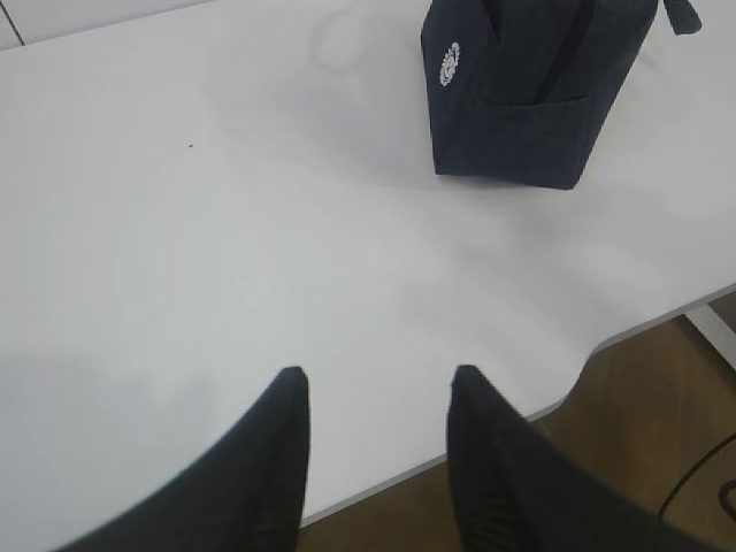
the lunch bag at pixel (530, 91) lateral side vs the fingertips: Right.
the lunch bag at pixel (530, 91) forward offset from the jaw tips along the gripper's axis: 32.0 cm.
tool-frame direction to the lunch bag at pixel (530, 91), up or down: Up.
